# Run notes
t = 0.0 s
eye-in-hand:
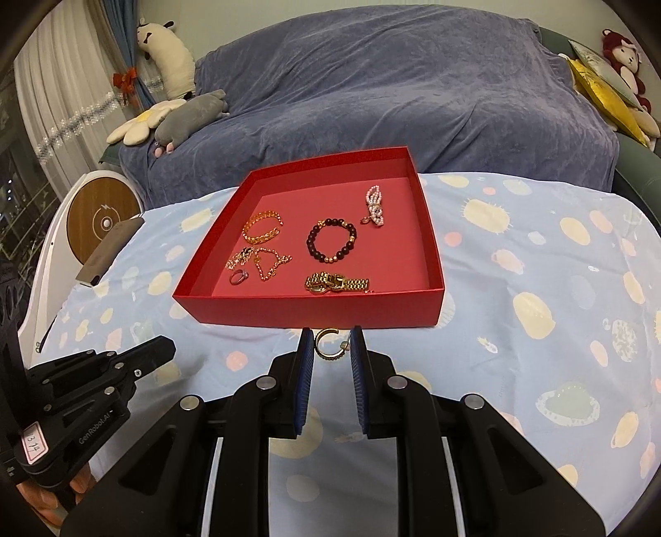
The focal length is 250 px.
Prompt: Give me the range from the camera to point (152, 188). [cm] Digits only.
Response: 98.4

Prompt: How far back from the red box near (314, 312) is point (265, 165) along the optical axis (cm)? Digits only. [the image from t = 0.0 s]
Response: 63.9

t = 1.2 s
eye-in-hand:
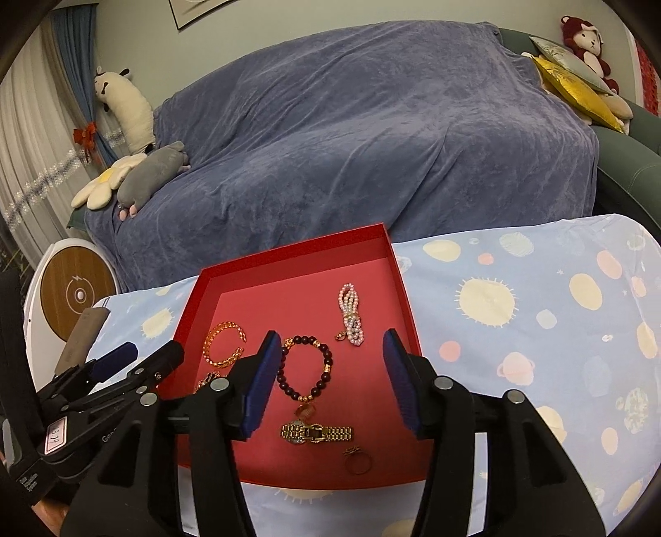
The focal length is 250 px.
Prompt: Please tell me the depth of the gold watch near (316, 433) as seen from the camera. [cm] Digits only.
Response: 17.0

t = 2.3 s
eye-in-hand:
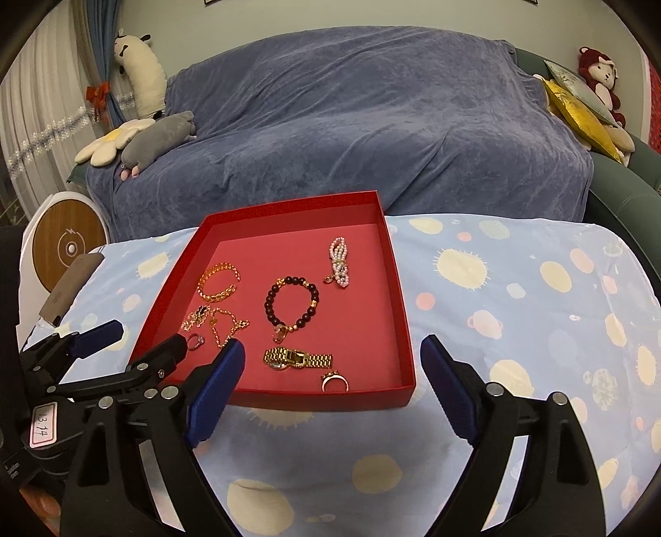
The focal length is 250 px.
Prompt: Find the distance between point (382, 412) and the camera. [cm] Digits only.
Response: 17.0

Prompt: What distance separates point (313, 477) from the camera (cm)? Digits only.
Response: 13.7

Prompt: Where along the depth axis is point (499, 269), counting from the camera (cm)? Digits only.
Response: 25.3

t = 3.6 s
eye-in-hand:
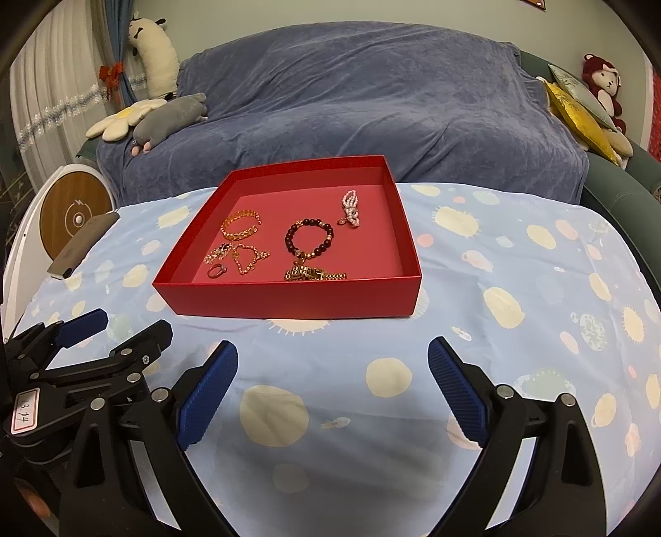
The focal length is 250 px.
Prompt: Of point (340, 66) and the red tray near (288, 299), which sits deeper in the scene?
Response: point (340, 66)

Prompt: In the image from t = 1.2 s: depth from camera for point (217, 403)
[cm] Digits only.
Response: 6.5

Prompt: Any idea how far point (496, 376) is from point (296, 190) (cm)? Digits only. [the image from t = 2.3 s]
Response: 72.1

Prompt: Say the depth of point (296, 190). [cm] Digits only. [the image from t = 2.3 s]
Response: 75.8

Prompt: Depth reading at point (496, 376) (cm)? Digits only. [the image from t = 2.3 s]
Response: 16.5

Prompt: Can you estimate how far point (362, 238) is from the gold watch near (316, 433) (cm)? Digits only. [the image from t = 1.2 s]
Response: 20.2

